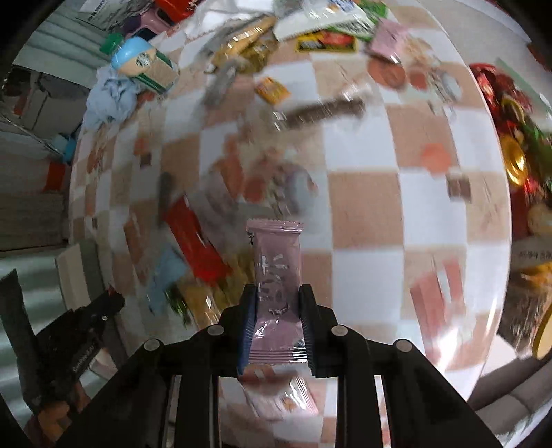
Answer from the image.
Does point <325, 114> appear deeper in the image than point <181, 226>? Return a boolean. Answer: false
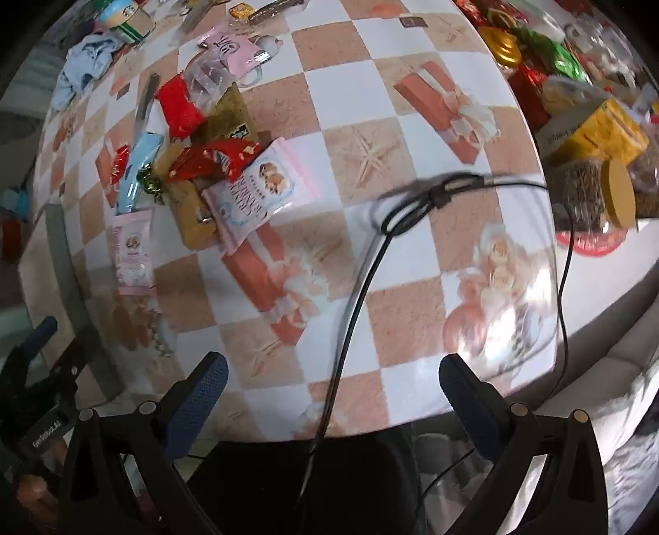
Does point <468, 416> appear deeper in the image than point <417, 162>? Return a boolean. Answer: false
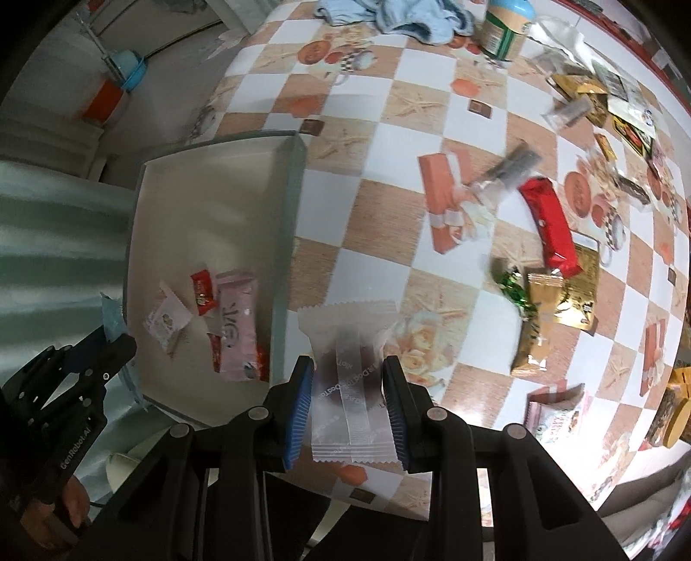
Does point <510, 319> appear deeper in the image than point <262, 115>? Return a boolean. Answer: false
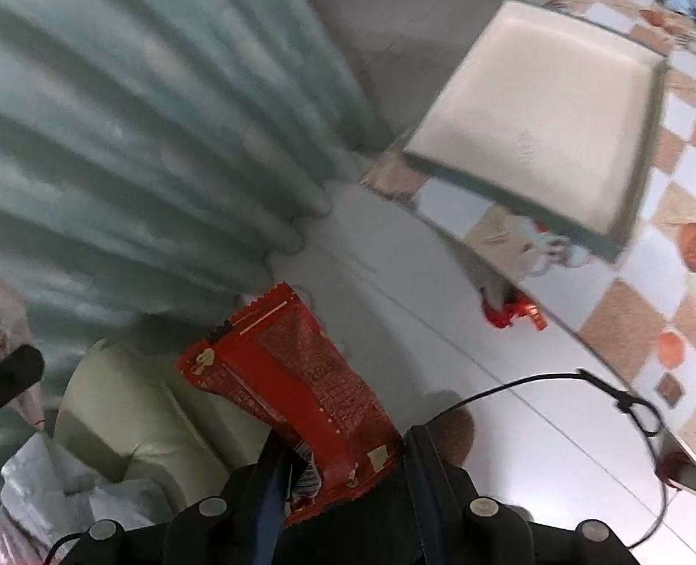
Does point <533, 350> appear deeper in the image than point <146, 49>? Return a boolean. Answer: true
